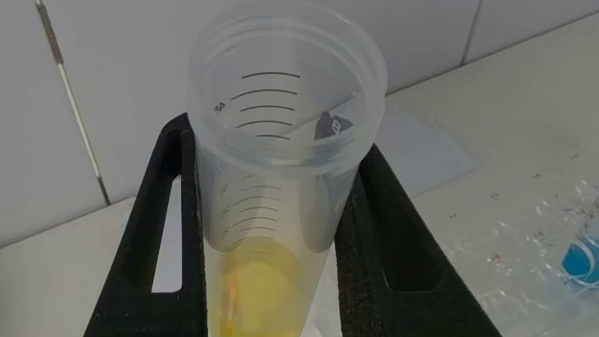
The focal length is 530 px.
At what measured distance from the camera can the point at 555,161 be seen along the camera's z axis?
50.6 cm

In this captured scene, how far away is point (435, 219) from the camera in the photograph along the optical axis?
455 mm

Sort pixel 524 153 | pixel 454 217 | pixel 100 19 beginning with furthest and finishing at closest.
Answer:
pixel 524 153, pixel 454 217, pixel 100 19

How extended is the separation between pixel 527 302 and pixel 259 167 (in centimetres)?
37.0

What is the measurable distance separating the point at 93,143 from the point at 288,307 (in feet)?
1.055

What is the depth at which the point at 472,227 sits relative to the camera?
1.478 ft

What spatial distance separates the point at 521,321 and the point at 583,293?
0.054 metres

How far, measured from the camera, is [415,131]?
52.4 centimetres

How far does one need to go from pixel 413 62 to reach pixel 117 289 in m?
0.512

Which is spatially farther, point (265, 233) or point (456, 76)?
point (456, 76)

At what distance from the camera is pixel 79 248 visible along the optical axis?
1.378 ft

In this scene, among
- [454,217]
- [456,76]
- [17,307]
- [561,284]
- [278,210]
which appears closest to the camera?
[278,210]

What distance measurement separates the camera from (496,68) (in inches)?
23.44

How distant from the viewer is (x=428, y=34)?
1.764ft

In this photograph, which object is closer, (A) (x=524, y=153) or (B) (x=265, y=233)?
(B) (x=265, y=233)

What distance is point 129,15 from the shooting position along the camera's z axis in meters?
0.346

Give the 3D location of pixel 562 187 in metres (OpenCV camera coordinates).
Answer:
(0.218, 0.015, 0.483)

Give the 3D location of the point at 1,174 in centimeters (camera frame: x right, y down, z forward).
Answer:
(-22.5, 0.5, 37.1)

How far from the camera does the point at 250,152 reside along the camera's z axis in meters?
0.090

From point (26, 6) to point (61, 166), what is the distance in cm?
14.0

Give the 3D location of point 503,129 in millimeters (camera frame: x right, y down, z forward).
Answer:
(189, -37, 530)

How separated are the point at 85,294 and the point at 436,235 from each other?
280 millimetres

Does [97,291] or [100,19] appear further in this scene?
[97,291]
